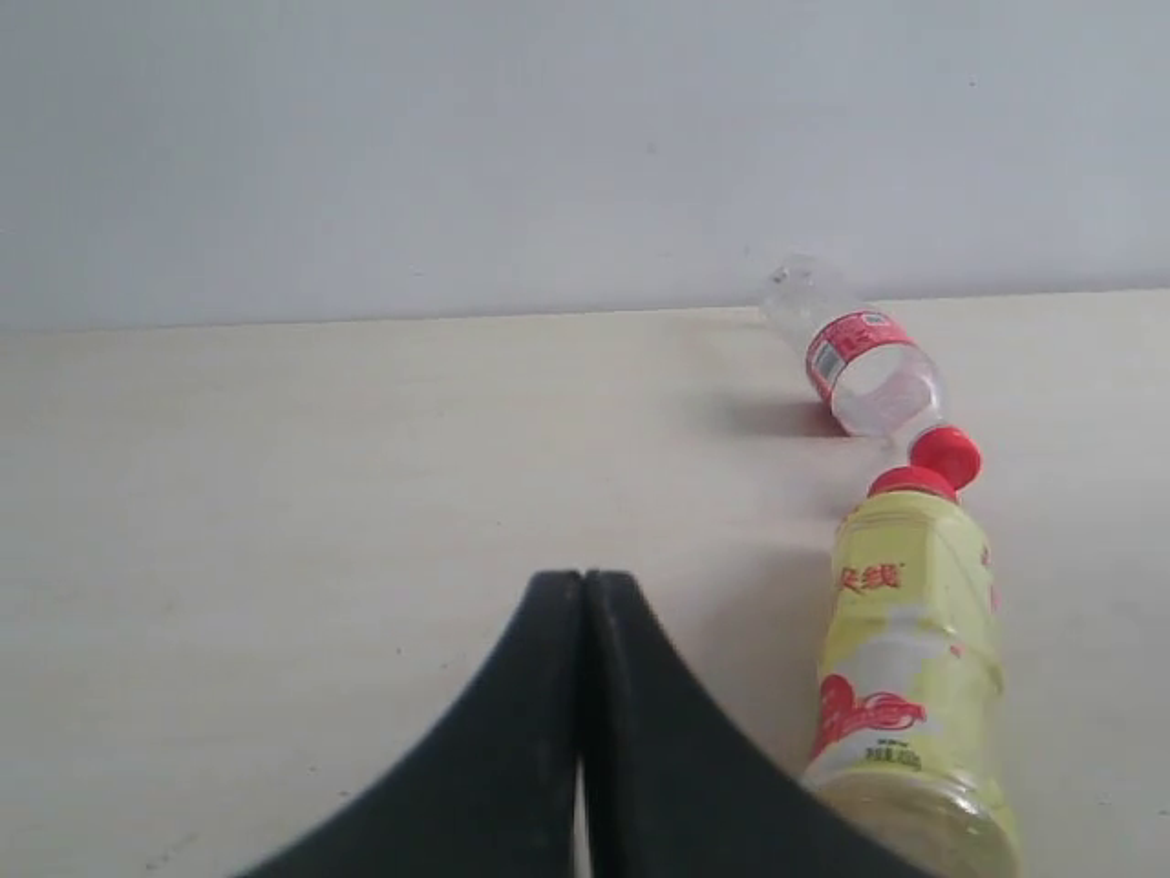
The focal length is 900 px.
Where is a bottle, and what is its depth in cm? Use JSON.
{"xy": [911, 675], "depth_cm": 29.7}
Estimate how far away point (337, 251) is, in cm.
65.4
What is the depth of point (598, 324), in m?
0.676
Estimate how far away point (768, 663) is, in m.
0.381
